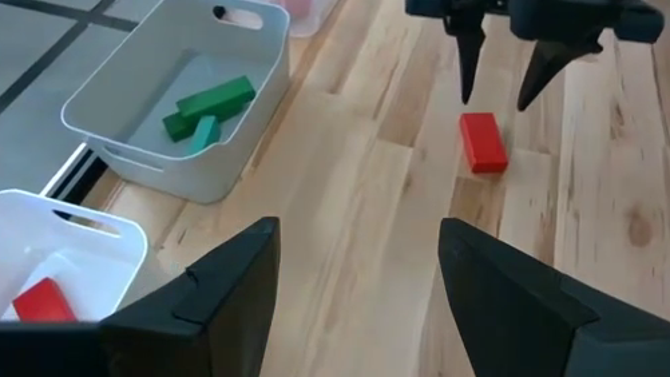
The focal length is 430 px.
What's the minimum gripper opening that fits around the block seen at (480, 134)?
My estimate is 3.5 cm.
Is the white bin seen at (186, 51) farther from the camera than the block seen at (480, 134), or is it the other way around?
I'd go with the white bin.
